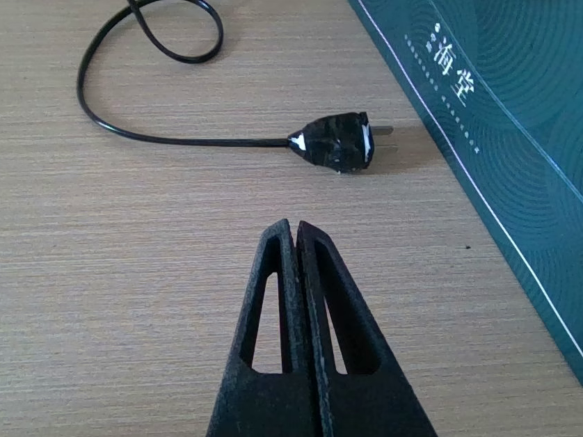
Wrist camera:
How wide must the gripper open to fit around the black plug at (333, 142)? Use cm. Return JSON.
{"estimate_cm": 3.1}

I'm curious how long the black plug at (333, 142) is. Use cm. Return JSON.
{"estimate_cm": 4.6}

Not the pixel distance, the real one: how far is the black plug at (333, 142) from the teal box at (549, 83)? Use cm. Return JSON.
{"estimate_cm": 10.6}

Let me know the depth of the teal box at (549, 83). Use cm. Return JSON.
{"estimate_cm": 20.3}

